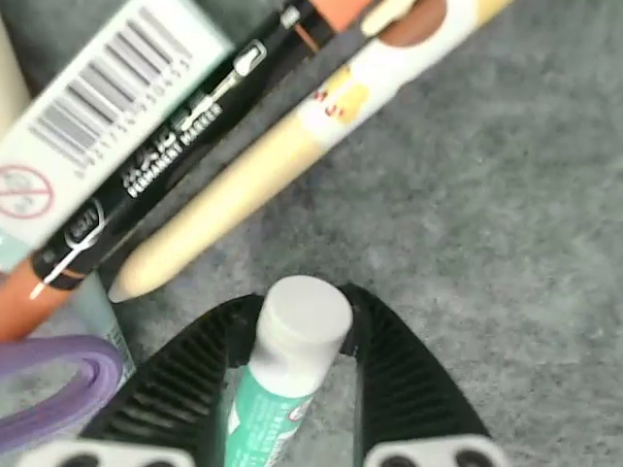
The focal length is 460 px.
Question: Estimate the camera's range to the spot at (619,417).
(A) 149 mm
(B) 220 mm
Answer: A

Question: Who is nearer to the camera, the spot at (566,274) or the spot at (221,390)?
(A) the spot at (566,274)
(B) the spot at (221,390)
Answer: B

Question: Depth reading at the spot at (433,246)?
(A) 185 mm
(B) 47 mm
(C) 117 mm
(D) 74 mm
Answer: C

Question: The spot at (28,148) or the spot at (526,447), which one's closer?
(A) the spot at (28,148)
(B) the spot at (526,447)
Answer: A

